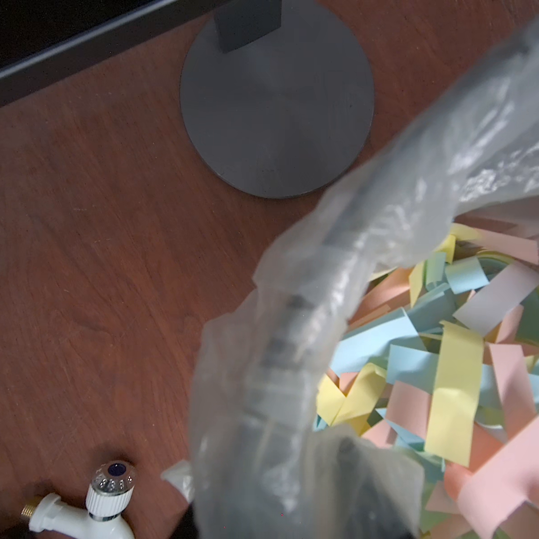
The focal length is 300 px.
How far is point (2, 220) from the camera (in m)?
0.29
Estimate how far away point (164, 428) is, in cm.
29.5
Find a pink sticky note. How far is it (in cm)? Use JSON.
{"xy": [516, 281], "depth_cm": 17.6}
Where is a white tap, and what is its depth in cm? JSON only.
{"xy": [112, 474], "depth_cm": 27.0}
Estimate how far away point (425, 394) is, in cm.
15.3
